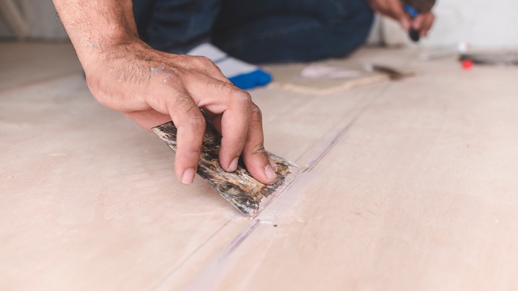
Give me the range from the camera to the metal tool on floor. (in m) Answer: Approximately 0.455 m.
